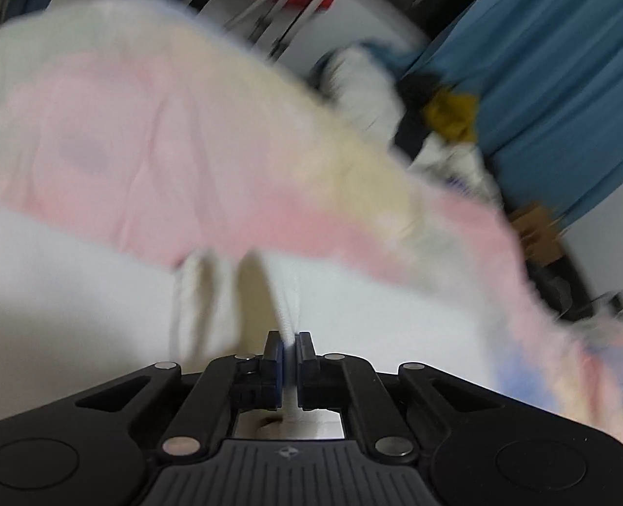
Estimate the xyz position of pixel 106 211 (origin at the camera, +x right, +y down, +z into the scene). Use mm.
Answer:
(-116, -24, 182)

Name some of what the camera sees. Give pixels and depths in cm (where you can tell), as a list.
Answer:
- bed (129, 138): 22.6 cm
- white garment (42, 295)

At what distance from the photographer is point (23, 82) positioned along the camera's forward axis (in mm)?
178

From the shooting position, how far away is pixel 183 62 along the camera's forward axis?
315mm

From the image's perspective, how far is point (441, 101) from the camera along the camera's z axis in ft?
3.808

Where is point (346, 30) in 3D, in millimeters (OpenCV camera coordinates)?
(163, -915, 1299)

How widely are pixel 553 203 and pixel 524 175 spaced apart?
0.990 ft

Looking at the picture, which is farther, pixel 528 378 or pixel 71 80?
pixel 528 378

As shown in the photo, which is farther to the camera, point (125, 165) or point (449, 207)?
point (449, 207)

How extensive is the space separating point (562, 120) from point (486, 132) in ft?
1.405

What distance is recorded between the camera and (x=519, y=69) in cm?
123.1

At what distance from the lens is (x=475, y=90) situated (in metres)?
1.353

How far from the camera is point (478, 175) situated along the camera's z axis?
1094 mm

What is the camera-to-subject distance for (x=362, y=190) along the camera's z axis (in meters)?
0.458

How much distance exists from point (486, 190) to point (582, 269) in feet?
3.629

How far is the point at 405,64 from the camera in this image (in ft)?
4.010

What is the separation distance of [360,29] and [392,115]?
1.812ft

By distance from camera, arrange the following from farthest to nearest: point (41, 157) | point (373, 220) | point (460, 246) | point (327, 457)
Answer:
point (460, 246)
point (373, 220)
point (41, 157)
point (327, 457)
